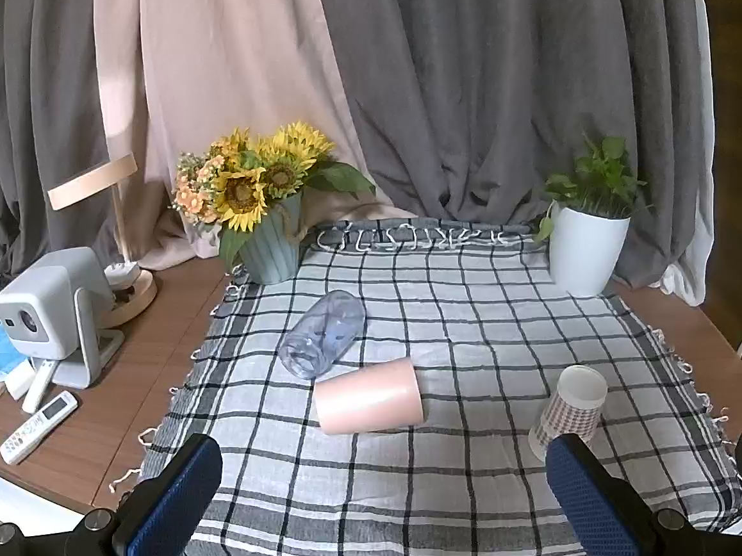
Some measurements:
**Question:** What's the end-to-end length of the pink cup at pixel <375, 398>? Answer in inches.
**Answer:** 4.2 inches.

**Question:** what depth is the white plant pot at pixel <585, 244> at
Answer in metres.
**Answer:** 0.568 metres.

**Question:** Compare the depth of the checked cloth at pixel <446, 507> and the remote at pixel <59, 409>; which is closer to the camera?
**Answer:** The checked cloth.

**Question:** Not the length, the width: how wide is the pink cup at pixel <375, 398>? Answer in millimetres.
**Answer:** 67 millimetres.

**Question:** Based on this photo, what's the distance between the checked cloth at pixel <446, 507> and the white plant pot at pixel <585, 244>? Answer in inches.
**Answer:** 18.2 inches.

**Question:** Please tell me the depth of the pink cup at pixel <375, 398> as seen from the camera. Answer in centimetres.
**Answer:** 39.5 centimetres.

